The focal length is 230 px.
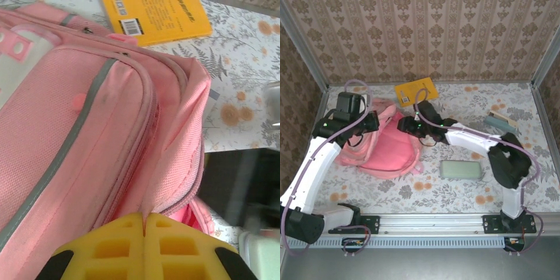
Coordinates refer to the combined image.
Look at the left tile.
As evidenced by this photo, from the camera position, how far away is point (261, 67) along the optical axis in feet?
1.652

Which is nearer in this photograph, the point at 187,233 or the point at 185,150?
the point at 187,233

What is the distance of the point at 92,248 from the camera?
6.7 cm

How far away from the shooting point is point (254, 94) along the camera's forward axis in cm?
47.8

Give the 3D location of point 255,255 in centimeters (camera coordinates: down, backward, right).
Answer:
(17.7, -34.5, 17.7)

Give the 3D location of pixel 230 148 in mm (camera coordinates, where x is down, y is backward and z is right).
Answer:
(16, -427, 171)

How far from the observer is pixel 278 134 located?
471 mm

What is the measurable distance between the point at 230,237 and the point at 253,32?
45.2 centimetres

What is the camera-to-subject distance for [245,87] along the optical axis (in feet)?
1.556

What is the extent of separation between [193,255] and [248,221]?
0.394 ft

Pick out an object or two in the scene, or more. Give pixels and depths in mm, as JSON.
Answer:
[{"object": "yellow book", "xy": [155, 20], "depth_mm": 427}]

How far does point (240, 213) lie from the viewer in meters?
0.168

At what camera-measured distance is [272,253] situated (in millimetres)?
348

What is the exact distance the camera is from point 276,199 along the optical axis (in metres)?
0.152

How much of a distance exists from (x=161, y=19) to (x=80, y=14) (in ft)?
0.494

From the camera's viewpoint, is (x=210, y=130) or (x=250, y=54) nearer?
(x=210, y=130)

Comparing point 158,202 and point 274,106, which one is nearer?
point 158,202

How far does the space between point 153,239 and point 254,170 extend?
0.125 meters
